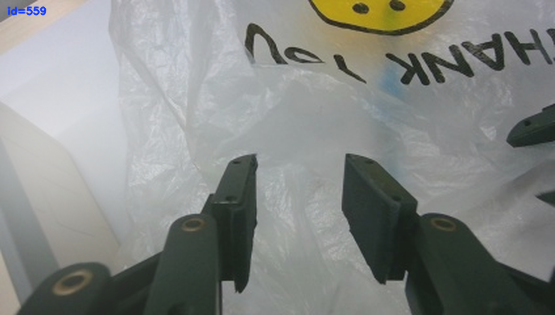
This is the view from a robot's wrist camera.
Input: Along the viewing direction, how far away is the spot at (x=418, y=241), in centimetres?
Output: ~6.8 cm
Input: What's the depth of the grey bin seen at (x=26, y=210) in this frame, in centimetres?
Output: ~10.7 cm
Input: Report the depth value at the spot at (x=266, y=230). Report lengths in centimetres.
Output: ~17.3 cm
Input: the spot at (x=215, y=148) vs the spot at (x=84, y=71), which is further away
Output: The spot at (x=84, y=71)
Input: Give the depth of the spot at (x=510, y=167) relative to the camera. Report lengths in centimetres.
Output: ~17.3 cm
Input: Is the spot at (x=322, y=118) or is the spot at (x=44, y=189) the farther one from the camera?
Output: The spot at (x=322, y=118)
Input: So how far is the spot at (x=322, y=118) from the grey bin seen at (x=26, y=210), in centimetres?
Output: ~16.5 cm
